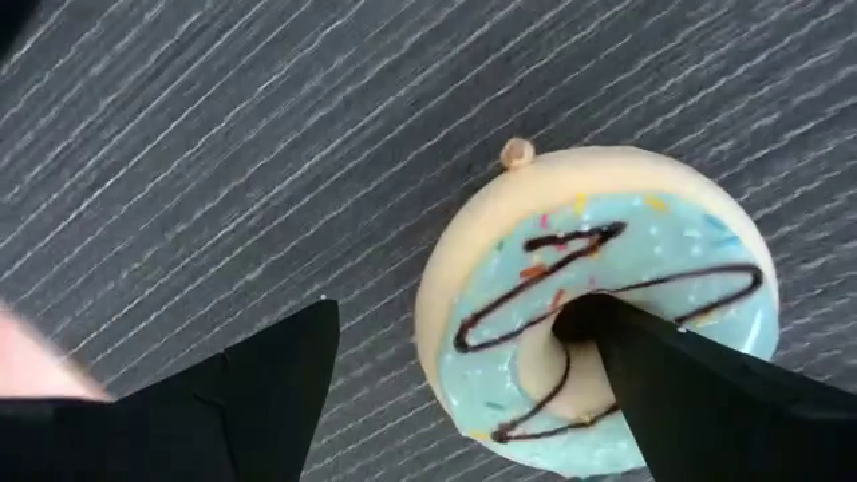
the pale-blue drizzled donut at pixel (506, 295) left-right offset: 0.006 metres right
the pale-blue drizzled donut at pixel (506, 295) up/down from approach axis (gripper frame): 0.014 metres up
range to the pale-blue drizzled donut at pixel (506, 295): 0.091 metres
